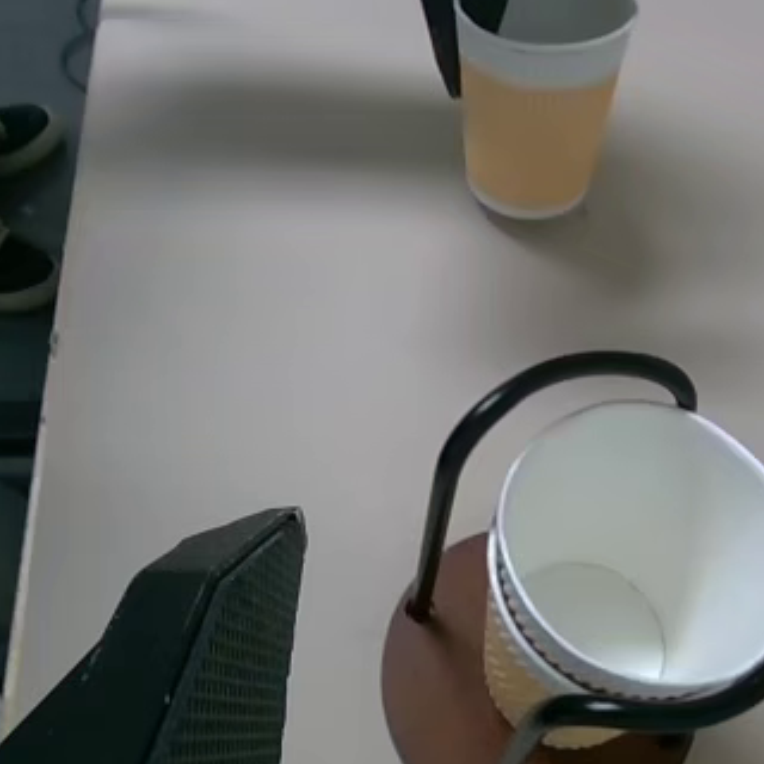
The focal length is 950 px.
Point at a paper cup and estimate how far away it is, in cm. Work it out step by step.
Pixel: (538, 79)
Edges: (464, 83), (617, 83)
Size in pixels = 617 - 464 = 153 px
Actual size ≈ 5.9 cm
Distance from the camera = focal length * actual size / size in pixels = 950 * 5.9 / 153 = 36.6 cm
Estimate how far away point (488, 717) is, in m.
0.30
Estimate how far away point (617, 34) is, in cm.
34.1
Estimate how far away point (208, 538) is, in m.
0.09
